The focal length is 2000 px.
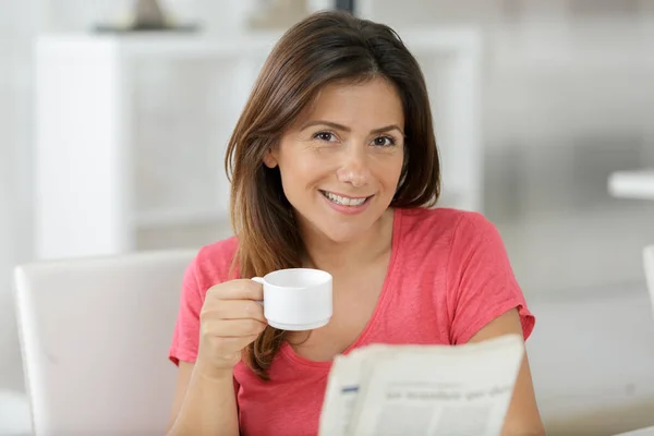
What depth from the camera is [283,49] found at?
2.78 m

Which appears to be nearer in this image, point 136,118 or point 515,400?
point 515,400

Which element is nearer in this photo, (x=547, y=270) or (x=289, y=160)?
(x=289, y=160)

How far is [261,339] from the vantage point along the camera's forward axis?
284cm

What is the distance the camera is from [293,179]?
2863mm

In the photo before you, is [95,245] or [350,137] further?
[95,245]

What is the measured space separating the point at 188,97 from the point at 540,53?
5.17 ft

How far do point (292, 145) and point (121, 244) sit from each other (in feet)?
9.05

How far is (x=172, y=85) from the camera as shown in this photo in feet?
19.2

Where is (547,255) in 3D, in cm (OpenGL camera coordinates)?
(80, -14, -728)

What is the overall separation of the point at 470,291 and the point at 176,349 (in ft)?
1.41

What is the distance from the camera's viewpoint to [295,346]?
290cm

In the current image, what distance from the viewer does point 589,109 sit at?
7.05 meters

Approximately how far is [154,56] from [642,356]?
2.16 meters

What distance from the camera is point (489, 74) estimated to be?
686cm

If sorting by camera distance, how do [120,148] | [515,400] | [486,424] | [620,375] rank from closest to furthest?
[486,424] → [515,400] → [120,148] → [620,375]

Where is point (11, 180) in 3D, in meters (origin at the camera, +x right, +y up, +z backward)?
(-0.92, 0.11, -5.84)

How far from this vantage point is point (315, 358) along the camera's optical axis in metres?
2.88

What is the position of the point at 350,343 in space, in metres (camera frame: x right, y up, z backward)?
(0.03, -0.18, -2.89)

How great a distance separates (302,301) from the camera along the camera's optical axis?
232cm

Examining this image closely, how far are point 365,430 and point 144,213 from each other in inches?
151

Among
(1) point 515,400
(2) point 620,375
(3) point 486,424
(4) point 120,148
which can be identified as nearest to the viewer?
(3) point 486,424

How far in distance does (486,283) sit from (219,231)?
132 inches
